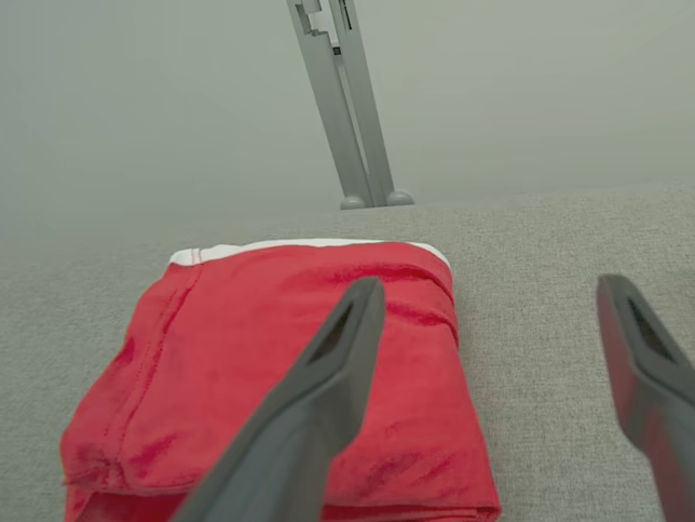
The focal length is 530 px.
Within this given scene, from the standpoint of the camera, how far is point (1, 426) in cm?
33.5

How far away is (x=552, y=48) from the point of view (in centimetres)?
61.7

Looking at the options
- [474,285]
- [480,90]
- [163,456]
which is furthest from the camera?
[480,90]

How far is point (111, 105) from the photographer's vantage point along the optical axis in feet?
2.711

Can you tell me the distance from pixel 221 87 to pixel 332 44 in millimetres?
169

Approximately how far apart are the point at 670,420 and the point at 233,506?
0.058 metres

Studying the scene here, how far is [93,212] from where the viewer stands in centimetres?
94.6

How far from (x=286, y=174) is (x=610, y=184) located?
467mm

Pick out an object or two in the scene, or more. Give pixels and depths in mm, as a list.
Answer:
- folded red garment (219, 360): 235 mm

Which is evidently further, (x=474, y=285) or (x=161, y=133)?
(x=161, y=133)

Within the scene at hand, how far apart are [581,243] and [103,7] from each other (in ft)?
2.273

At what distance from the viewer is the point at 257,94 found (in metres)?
0.758

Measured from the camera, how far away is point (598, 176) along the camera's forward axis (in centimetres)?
68.7

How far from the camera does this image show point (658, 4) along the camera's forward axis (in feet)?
1.825

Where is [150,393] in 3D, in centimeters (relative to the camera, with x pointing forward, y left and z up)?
(22.1, 7.2, -5.0)

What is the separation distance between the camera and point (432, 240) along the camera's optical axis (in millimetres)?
393

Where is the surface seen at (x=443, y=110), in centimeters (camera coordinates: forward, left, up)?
(70.1, -12.5, 20.1)

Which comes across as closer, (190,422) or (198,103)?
(190,422)
